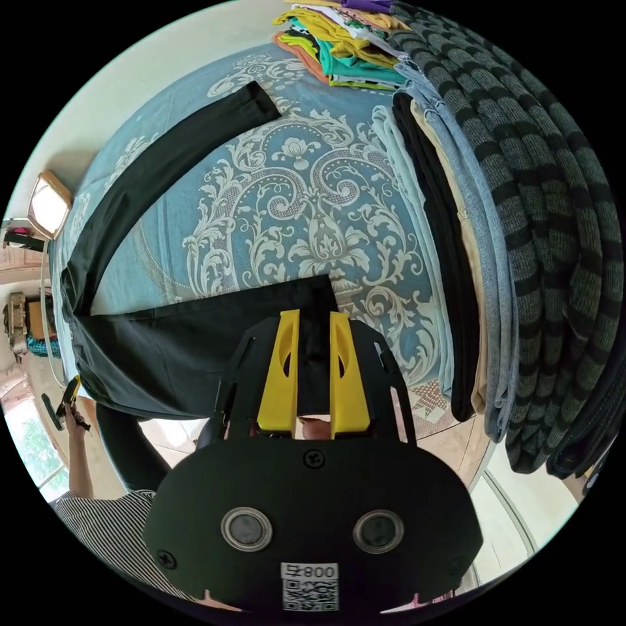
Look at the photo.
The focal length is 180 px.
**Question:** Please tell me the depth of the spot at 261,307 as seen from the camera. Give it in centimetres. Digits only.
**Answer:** 22.3

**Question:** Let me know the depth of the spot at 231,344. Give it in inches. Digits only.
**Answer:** 9.0

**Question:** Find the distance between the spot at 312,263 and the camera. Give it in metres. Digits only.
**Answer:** 0.217

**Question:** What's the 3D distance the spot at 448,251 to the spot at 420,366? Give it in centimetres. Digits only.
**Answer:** 15.1

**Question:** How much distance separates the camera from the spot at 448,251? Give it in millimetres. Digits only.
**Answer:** 148

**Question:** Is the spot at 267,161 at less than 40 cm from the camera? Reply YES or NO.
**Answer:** YES.

